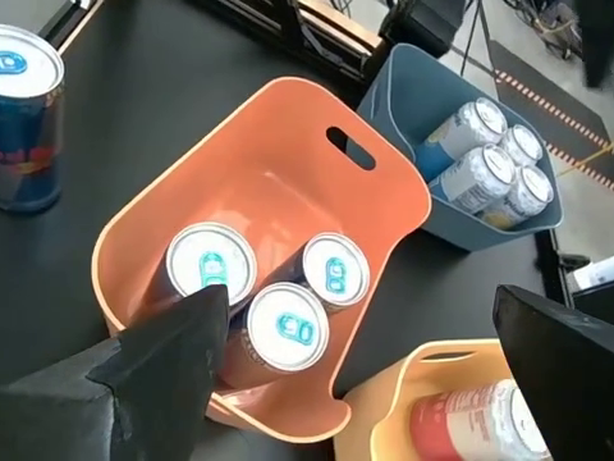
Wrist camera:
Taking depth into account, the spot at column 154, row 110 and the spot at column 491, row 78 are 307.8 cm apart.
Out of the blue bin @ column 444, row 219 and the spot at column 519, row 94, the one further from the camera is the spot at column 519, row 94.
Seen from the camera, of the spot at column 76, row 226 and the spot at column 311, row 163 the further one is the spot at column 311, row 163.
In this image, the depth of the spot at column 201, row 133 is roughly 45.1 cm.
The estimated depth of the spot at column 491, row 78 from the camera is 295.0 cm.
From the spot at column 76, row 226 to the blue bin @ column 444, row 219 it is 38.2 cm.
